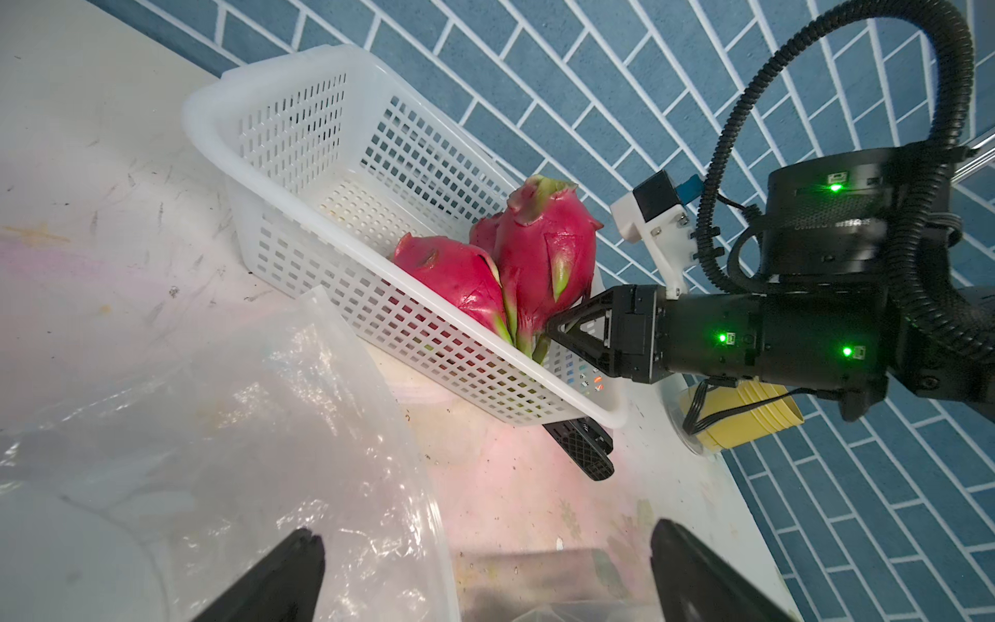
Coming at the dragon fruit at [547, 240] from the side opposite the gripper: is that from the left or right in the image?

Right.

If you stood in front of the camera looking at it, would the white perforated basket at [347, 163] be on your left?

No.

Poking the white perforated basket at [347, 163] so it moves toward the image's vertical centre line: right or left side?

Left.

